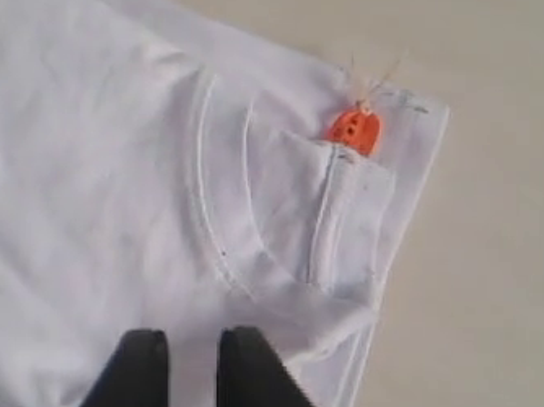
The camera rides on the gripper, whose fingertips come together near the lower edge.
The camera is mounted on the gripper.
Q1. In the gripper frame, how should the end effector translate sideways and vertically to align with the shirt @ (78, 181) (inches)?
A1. The gripper should go 1.7 inches to the left and 1.7 inches down.

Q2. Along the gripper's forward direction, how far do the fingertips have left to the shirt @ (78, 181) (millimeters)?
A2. About 198 millimeters along the axis.

